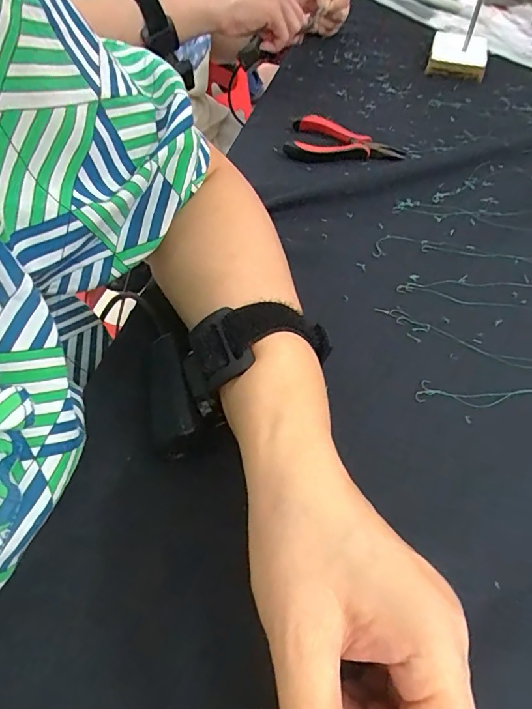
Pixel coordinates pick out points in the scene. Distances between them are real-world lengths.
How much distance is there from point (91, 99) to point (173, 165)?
49 mm

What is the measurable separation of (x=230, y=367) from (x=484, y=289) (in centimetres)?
23.6

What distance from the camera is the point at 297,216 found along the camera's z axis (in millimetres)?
386

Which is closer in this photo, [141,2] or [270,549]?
[270,549]

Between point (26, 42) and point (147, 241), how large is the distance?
3.91 inches

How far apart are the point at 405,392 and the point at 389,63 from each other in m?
0.50

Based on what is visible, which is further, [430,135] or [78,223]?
[430,135]

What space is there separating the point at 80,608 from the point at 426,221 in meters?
0.38

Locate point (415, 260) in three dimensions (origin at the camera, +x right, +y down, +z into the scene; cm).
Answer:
(12.2, -7.7, 36.4)

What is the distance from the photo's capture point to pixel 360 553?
15.4 cm

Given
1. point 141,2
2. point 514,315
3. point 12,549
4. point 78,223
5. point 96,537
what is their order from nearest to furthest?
point 12,549, point 78,223, point 96,537, point 514,315, point 141,2

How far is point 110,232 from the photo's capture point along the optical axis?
24.3cm

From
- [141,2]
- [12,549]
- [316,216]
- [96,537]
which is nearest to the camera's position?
[12,549]

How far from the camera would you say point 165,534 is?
9.54 inches

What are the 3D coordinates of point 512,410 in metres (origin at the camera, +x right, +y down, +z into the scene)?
(0.157, 0.036, 0.283)

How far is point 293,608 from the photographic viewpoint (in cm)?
14.7

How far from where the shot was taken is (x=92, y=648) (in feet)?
0.69

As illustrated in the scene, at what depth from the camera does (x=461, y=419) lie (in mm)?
280

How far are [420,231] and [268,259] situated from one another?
0.19 metres

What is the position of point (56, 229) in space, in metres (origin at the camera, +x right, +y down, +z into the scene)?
(-0.099, -0.059, 0.210)

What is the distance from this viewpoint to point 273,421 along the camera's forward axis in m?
0.19

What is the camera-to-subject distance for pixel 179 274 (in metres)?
0.28

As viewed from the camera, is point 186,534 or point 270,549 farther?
point 186,534
